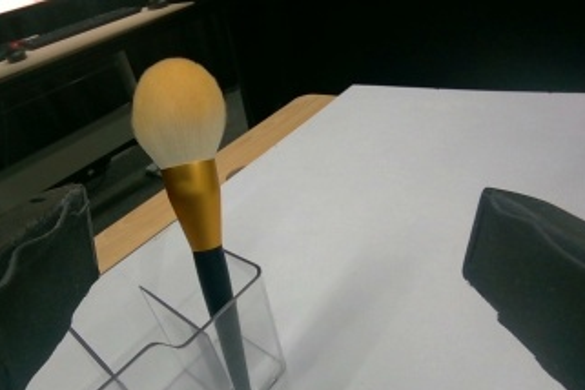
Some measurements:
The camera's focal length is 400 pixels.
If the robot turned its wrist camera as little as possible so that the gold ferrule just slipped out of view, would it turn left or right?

Right

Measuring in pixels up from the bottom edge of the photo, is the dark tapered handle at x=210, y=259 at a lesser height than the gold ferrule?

Yes

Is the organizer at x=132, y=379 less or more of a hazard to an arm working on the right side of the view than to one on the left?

Less

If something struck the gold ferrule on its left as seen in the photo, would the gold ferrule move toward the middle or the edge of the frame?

The middle

